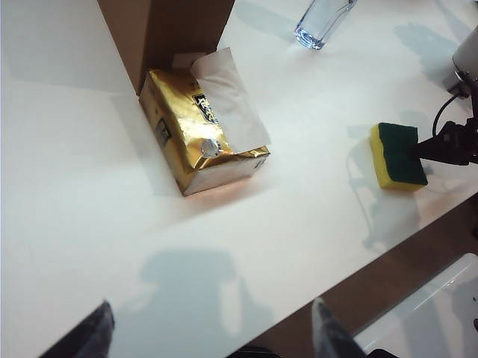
> how far do the fingers have to go forward to get to the tissue pack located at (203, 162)
Use meters.
0.246 m.
> Do we move right or left to line up with the tissue pack?
Left.
